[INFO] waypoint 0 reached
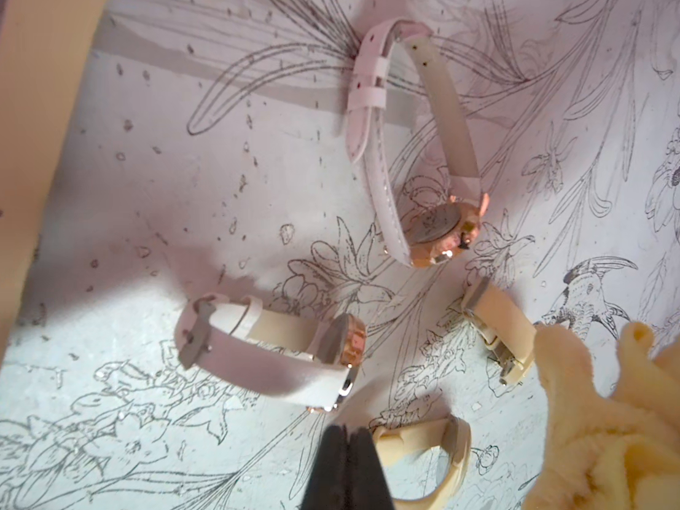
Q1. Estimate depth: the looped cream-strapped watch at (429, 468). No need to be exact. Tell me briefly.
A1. 0.23 m.

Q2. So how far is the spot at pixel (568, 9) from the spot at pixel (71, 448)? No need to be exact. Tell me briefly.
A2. That's roughly 0.25 m.

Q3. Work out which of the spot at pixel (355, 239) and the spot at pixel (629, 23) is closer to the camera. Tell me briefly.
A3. the spot at pixel (355, 239)

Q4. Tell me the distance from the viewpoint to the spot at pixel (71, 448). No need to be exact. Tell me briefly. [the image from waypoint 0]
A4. I'd say 0.12 m.

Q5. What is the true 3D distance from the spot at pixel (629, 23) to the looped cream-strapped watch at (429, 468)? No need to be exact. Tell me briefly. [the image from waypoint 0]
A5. 0.25 m or so.

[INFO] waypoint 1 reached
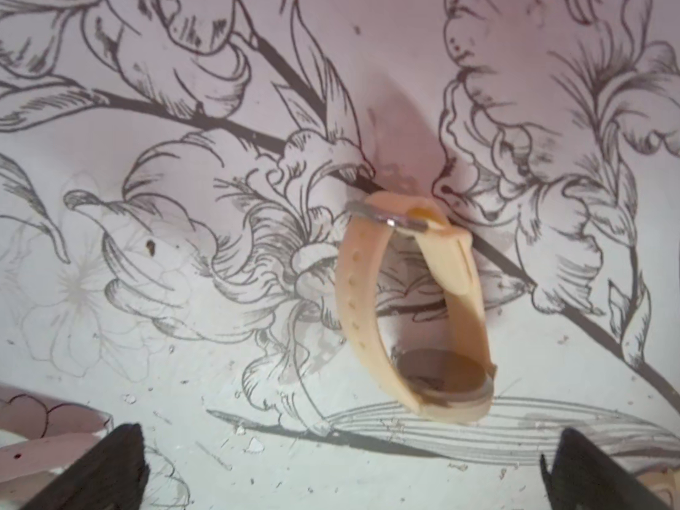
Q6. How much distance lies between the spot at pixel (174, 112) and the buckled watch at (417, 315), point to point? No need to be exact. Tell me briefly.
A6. ~0.10 m

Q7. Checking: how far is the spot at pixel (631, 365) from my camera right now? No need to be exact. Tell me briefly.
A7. Close to 0.17 m.

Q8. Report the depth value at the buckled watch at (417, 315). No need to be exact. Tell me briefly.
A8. The camera is 0.14 m from the buckled watch at (417, 315).

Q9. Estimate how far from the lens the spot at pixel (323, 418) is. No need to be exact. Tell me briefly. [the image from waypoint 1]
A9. It's 0.16 m away.

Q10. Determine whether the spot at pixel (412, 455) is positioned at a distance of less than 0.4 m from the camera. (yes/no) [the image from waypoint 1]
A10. Yes

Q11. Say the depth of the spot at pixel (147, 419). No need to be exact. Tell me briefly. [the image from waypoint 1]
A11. I'd estimate 0.15 m.

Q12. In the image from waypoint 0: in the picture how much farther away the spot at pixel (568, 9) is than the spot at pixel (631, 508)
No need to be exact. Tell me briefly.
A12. By about 0.08 m.

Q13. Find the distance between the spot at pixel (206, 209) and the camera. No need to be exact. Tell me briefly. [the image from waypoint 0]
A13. Its depth is about 0.12 m.

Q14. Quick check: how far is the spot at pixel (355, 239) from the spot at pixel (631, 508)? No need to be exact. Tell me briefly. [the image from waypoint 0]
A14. About 0.10 m.

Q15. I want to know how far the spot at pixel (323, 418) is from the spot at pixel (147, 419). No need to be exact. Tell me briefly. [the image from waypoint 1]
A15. About 0.06 m apart.

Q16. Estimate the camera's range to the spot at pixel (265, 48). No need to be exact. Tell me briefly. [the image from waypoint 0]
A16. About 0.11 m.

